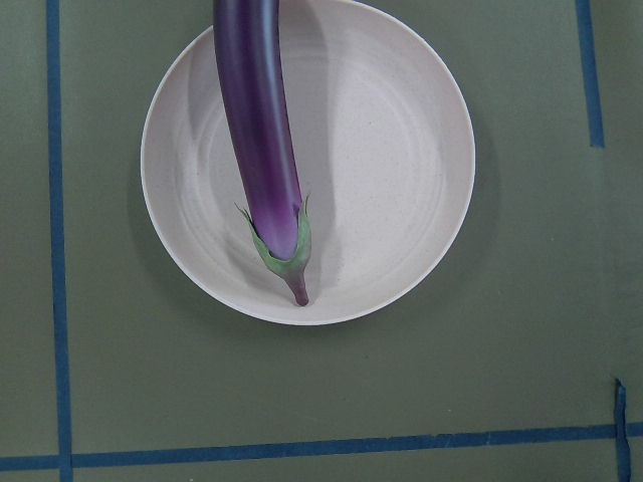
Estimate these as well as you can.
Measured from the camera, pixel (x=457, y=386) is 337 millimetres away.
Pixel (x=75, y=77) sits 354 millimetres from the camera.
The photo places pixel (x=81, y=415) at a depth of 342 millimetres.
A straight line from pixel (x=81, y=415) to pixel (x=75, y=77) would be 253 millimetres long.
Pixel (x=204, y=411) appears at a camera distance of 340 millimetres.
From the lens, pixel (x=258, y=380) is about 340 millimetres away.
